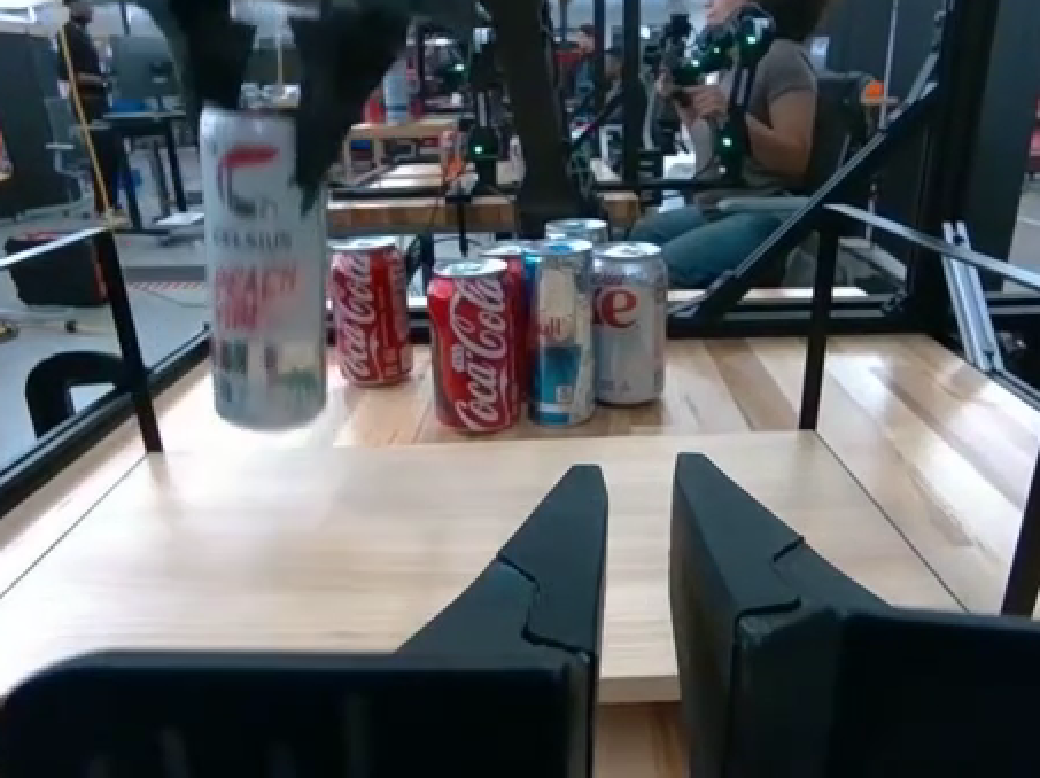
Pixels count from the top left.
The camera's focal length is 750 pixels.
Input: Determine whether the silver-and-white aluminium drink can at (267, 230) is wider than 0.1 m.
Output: No.
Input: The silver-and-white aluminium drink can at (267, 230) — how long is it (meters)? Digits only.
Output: 0.156
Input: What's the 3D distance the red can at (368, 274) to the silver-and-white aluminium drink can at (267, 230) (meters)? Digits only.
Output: 0.273
